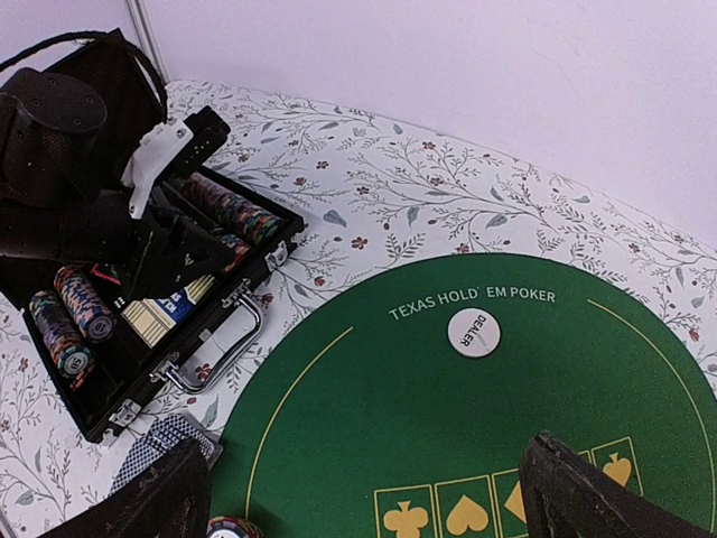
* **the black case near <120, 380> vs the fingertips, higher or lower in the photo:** higher
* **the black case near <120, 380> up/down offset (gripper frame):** down by 13.0 centimeters
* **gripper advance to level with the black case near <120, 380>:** 15.8 centimeters
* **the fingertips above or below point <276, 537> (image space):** above
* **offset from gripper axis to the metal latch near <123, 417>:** left by 20.4 centimeters; down by 14.4 centimeters
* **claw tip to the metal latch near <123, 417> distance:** 28.0 centimeters
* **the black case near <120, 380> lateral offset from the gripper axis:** left by 21.9 centimeters
